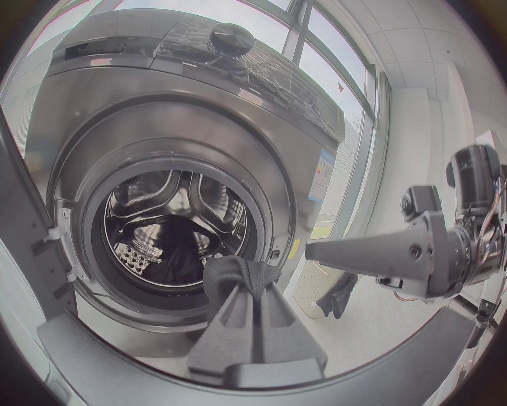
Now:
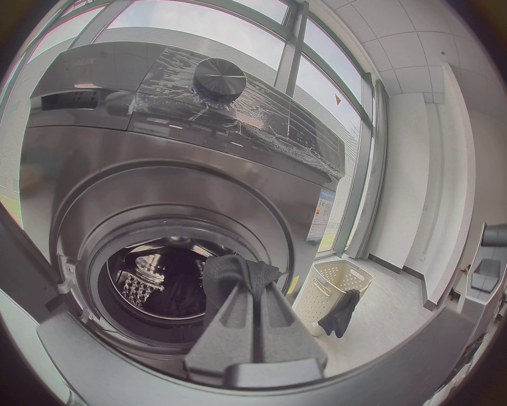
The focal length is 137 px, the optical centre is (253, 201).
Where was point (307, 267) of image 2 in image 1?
[307, 235]
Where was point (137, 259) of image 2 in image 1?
[135, 231]
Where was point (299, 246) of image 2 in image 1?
[301, 204]
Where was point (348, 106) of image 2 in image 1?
[351, 95]
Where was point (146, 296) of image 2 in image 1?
[142, 268]
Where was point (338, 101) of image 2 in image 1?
[341, 89]
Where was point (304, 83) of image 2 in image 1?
[307, 69]
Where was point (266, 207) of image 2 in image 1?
[269, 153]
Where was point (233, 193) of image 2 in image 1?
[239, 134]
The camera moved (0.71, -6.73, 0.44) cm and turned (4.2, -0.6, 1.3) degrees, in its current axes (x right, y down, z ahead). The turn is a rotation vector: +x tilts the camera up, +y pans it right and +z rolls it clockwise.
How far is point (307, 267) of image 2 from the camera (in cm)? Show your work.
In image 1: (307, 235)
Lens distortion: too large to triangulate
Estimated depth ≈ 29.7 cm
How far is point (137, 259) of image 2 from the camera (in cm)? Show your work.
In image 1: (135, 231)
Lens distortion: too large to triangulate
Estimated depth ≈ 37.6 cm
